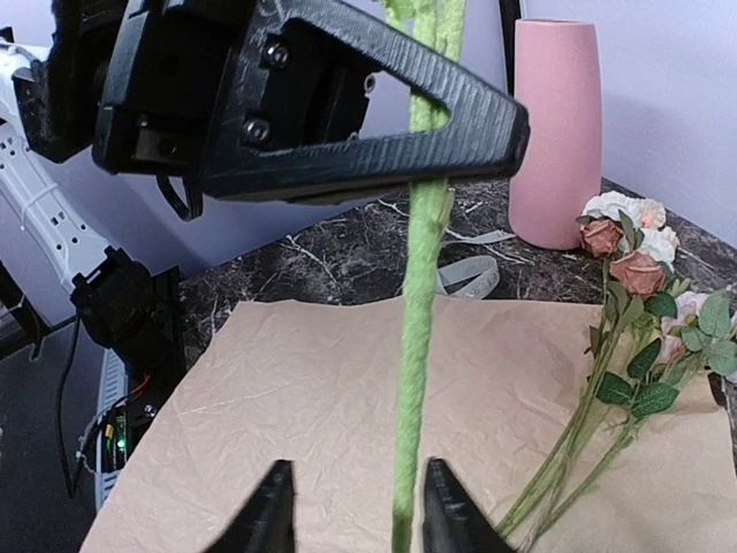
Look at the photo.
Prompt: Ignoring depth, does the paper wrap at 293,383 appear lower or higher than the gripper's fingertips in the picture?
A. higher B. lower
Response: A

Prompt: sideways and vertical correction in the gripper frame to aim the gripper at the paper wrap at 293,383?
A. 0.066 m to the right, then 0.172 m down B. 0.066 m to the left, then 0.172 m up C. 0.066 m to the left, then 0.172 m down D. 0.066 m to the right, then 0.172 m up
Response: C

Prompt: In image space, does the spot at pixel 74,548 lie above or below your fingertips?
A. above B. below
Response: B

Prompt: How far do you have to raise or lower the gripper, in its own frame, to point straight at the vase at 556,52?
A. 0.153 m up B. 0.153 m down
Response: A

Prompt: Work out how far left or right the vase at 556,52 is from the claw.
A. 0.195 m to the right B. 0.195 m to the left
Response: A

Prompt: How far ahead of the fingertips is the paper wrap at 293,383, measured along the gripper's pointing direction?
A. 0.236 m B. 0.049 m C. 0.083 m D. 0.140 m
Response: A

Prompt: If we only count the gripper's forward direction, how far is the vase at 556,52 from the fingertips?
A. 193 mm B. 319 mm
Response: B

